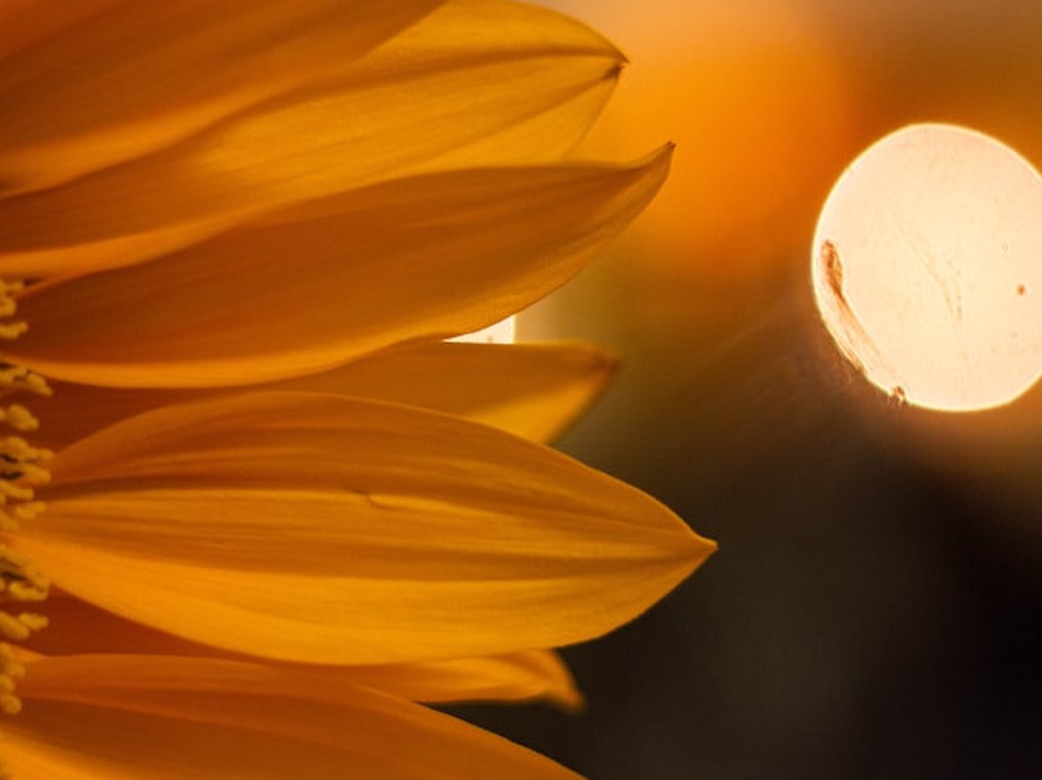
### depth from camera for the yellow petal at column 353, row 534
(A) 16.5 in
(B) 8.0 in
(B) 8.0 in

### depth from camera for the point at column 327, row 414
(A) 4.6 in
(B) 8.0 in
(B) 8.0 in

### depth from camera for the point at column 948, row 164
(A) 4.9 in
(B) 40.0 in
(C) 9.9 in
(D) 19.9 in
(C) 9.9 in

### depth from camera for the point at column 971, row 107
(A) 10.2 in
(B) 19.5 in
(A) 10.2 in

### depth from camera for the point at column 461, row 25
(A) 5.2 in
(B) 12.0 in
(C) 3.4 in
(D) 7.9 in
(D) 7.9 in

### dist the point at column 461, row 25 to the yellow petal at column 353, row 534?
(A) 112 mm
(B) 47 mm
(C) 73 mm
(B) 47 mm

